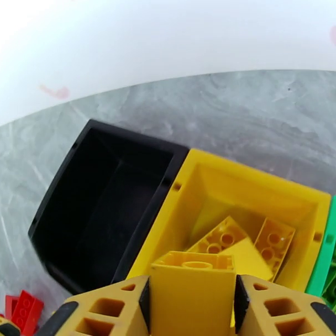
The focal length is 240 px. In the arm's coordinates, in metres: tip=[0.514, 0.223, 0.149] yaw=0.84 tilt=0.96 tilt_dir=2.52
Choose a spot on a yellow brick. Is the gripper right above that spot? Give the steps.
Yellow brick: pixel (192, 298)
Spot straight below the gripper: (197, 285)
Gap right in the image ≈ 0.000 m
Gap up in the image ≈ -0.005 m
Image right, in the arm's axes = (cos(yaw), sin(yaw)) = (cos(0.84), sin(0.84)) = (0.667, 0.745)
Image up, in the arm's axes = (-sin(yaw), cos(yaw)) = (-0.745, 0.667)
Move = gap right × image right + gap up × image up = 0.000 × (0.667, 0.745) + (-0.005) × (-0.745, 0.667) = (0.004, -0.003) m
Goal = tip + move = (0.514, 0.223) + (0.004, -0.003) = (0.518, 0.220) m
Length of the move = √(0.004² + (-0.003)²) = 0.005 m
Lined up (within 0.02 m)? 0.005 < 0.02, so yes
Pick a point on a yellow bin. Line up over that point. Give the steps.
Yellow bin: pixel (252, 182)
Spot straight below the gripper: (197, 285)
Gap right in the image ≈ 0.034 m
Gap up in the image ≈ 0.072 m
Image right, in the arm's axes = (cos(yaw), sin(yaw)) = (cos(0.84), sin(0.84)) = (0.667, 0.745)
Image up, in the arm's axes = (-sin(yaw), cos(yaw)) = (-0.745, 0.667)
Move = gap right × image right + gap up × image up = 0.034 × (0.667, 0.745) + 0.072 × (-0.745, 0.667) = (-0.031, 0.073) m
Goal = tip + move = (0.514, 0.223) + (-0.031, 0.073) = (0.483, 0.296) m
Length of the move = √((-0.031)² + 0.073²) = 0.079 m
Lined up before moving (within 0.02 m)? 0.079 ≥ 0.02, so no
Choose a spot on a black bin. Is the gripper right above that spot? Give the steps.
Black bin: pixel (102, 193)
Spot straight below the gripper: (197, 285)
Gap right in the image ≈ -0.135 m
Gap up in the image ≈ 0.102 m
Image right, in the arm's axes = (cos(yaw), sin(yaw)) = (cos(0.84), sin(0.84)) = (0.667, 0.745)
Image up, in the arm's axes = (-sin(yaw), cos(yaw)) = (-0.745, 0.667)
Move = gap right × image right + gap up × image up = -0.135 × (0.667, 0.745) + 0.102 × (-0.745, 0.667) = (-0.166, -0.033) m
Goal = tip + move = (0.514, 0.223) + (-0.166, -0.033) = (0.348, 0.190) m
Length of the move = √((-0.166)² + (-0.033)²) = 0.169 m
Lined up (within 0.02 m)? 0.169 ≥ 0.02, so no
